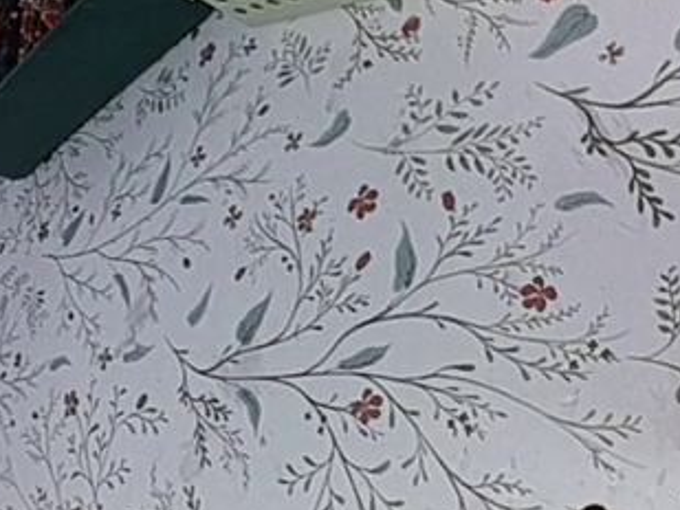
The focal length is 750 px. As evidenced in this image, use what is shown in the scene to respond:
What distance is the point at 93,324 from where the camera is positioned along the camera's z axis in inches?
18.84

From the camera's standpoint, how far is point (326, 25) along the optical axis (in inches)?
16.12

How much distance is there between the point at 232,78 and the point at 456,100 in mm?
177

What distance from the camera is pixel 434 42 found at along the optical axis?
351 millimetres

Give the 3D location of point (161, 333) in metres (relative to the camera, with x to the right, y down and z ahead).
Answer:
(-0.103, 0.046, 0.427)

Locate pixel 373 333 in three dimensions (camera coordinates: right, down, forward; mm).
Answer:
(14, 34, 325)

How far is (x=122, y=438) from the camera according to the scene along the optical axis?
0.42 meters

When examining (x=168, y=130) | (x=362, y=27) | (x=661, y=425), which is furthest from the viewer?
(x=168, y=130)

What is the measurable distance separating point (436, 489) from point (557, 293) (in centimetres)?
8.9

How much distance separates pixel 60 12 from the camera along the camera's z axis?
20.42 inches

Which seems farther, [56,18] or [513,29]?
[56,18]

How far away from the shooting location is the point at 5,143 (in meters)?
0.57

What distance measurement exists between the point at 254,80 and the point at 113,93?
16.5 centimetres

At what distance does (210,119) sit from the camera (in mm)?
458

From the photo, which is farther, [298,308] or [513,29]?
[298,308]

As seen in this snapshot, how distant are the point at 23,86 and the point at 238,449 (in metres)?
0.33

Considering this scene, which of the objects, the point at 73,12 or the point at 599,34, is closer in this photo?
the point at 599,34

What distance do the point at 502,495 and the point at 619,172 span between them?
0.420 ft

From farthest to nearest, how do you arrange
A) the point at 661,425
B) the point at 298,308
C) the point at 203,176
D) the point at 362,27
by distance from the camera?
the point at 203,176, the point at 362,27, the point at 298,308, the point at 661,425

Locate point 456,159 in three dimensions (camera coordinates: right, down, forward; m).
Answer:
(0.051, -0.041, 0.322)

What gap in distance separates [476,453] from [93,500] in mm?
262

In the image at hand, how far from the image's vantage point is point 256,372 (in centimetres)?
36.6

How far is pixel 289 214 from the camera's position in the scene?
1.254 feet
